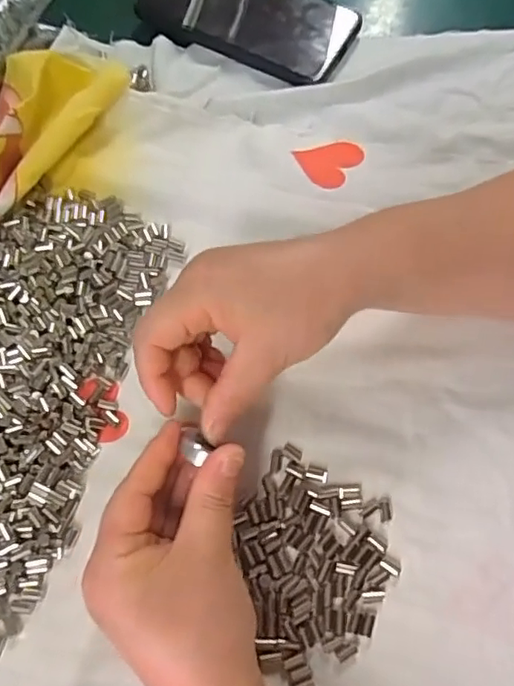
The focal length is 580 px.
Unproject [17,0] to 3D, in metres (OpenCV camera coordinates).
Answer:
(-0.166, -0.233, 0.409)

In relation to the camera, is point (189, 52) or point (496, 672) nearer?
point (496, 672)

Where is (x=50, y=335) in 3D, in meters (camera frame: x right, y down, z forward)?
(-0.123, -0.002, 0.339)

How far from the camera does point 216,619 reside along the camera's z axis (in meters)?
0.225

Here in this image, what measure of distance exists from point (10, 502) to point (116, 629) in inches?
4.39

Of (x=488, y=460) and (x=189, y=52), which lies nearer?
(x=488, y=460)

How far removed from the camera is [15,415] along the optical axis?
321 mm

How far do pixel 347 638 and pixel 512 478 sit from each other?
12.3cm

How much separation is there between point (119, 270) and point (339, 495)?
0.631 ft

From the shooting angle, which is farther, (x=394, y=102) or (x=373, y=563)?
(x=394, y=102)

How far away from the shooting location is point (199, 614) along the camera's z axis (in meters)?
0.223

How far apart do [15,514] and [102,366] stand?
0.095 m

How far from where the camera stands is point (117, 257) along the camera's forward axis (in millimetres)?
372

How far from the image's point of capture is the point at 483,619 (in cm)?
27.7

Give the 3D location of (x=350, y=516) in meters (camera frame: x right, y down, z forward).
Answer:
(0.048, 0.093, 0.301)

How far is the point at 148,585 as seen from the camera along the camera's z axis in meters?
0.226

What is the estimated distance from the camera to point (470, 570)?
286 millimetres

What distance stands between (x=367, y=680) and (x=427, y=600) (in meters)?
0.048

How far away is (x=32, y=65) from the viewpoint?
38.9 centimetres

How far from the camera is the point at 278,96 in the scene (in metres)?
0.424

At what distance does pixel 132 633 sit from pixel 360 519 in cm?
13.2

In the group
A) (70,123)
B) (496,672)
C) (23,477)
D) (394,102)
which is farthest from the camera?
(394,102)

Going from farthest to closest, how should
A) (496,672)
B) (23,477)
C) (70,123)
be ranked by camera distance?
(70,123)
(23,477)
(496,672)
